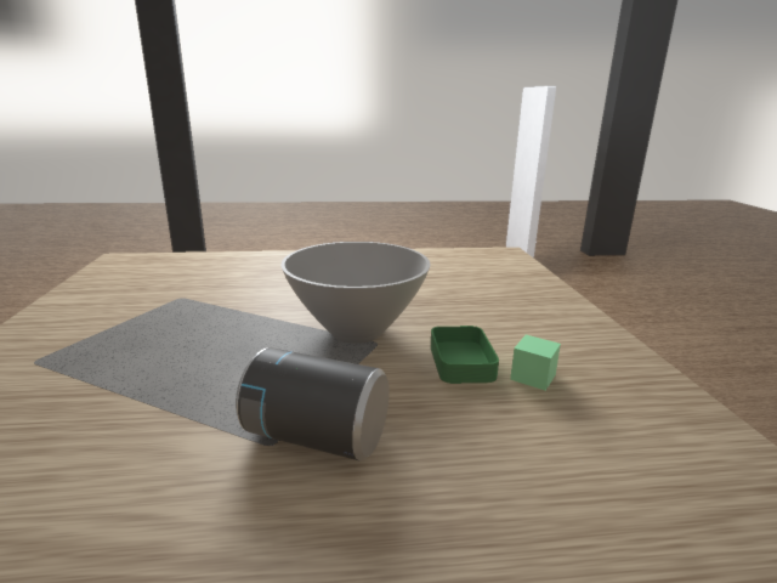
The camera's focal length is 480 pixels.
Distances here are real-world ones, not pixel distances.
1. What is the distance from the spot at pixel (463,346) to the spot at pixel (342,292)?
17.0 cm
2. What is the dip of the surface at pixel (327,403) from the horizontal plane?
52 deg
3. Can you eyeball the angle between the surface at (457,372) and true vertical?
0 deg
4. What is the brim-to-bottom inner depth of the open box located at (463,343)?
2.1 cm
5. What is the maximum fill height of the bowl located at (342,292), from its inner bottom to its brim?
9.0 cm
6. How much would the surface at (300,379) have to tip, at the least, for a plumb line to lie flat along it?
60 deg
